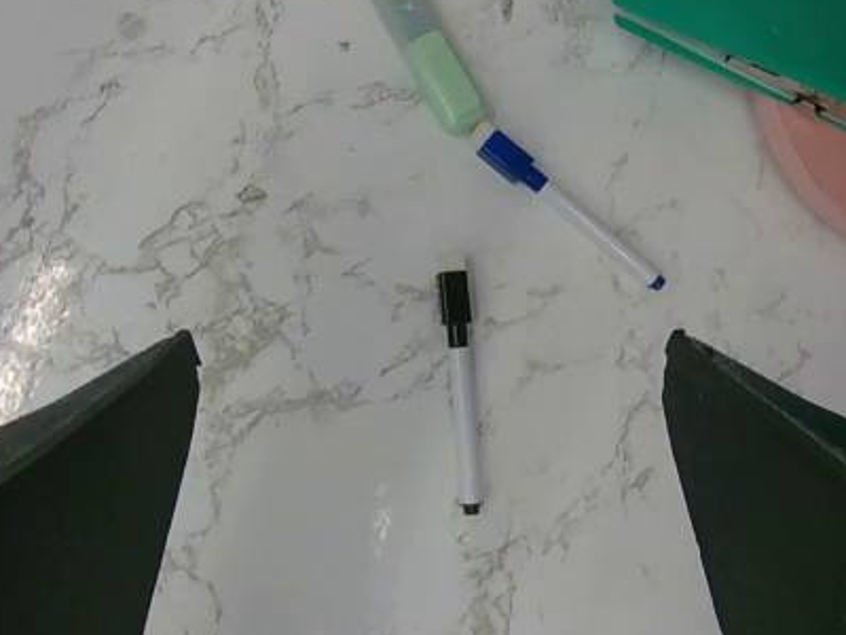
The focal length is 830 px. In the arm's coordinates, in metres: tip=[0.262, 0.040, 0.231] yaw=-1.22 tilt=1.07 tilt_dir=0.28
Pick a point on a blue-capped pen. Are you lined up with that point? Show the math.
Blue-capped pen: at (569, 210)
Going straight down, the gripper lands at: (375, 389)
Gap right in the picture ~ 0.089 m
Gap up in the picture ~ 0.080 m
Picture right, in the arm's axes = (cos(yaw), sin(yaw)) = (cos(-1.22), sin(-1.22)) = (0.344, -0.939)
Picture up, in the arm's axes = (-sin(yaw), cos(yaw)) = (0.939, 0.344)
Move = gap right * picture right + gap up * picture up = 0.089 * (0.344, -0.939) + 0.080 * (0.939, 0.344) = (0.106, -0.056) m
Goal = tip + move = (0.262, 0.040) + (0.106, -0.056) = (0.368, -0.016) m
Length of the move = sqrt(0.106**2 + (-0.056)**2) = 0.120 m
Lined up (within 0.02 m)? 0.120 >= 0.02, so no
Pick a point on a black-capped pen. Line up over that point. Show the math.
Black-capped pen: at (460, 386)
Going straight down, the gripper lands at: (375, 389)
Gap right in the picture ~ 0.038 m
Gap up in the picture ~ 0.001 m
Picture right, in the arm's axes = (cos(yaw), sin(yaw)) = (cos(-1.22), sin(-1.22)) = (0.344, -0.939)
Picture up, in the arm's axes = (-sin(yaw), cos(yaw)) = (0.939, 0.344)
Move = gap right * picture right + gap up * picture up = 0.038 * (0.344, -0.939) + 0.001 * (0.939, 0.344) = (0.014, -0.035) m
Goal = tip + move = (0.262, 0.040) + (0.014, -0.035) = (0.276, 0.005) m
Length of the move = sqrt(0.014**2 + (-0.035)**2) = 0.038 m
Lined up to begin with (within 0.02 m)? 0.038 >= 0.02, so no
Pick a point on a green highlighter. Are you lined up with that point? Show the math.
Green highlighter: at (407, 47)
Going straight down, the gripper lands at: (375, 389)
Gap right in the picture ~ 0.014 m
Gap up in the picture ~ 0.155 m
Picture right, in the arm's axes = (cos(yaw), sin(yaw)) = (cos(-1.22), sin(-1.22)) = (0.344, -0.939)
Picture up, in the arm's axes = (-sin(yaw), cos(yaw)) = (0.939, 0.344)
Move = gap right * picture right + gap up * picture up = 0.014 * (0.344, -0.939) + 0.155 * (0.939, 0.344) = (0.150, 0.040) m
Goal = tip + move = (0.262, 0.040) + (0.150, 0.040) = (0.412, 0.080) m
Length of the move = sqrt(0.150**2 + 0.040**2) = 0.155 m
Lined up (within 0.02 m)? 0.155 >= 0.02, so no
